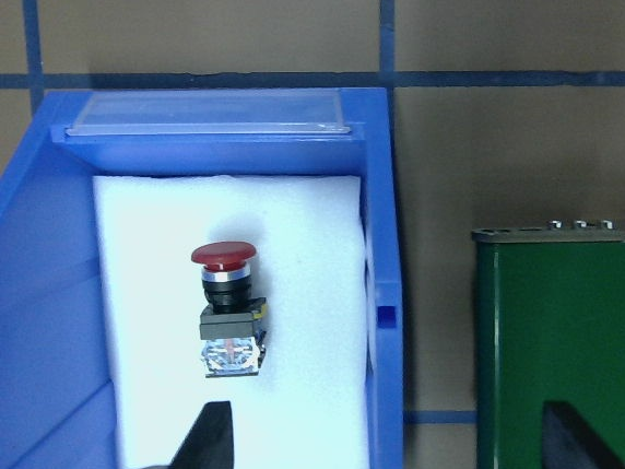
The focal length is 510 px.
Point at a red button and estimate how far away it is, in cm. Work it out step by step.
Position in the image: (220, 255)
Endpoints: (191, 258), (254, 254)
Size in the image = √((254 − 191)² + (258 − 254)²) = 63 px
Actual size ≈ 3.6 cm
Depth = focal length × actual size / size in the image = 510 × 3.6 / 63 = 29.1 cm
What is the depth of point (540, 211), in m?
0.350
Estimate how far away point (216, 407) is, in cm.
13.9
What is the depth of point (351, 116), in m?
0.281
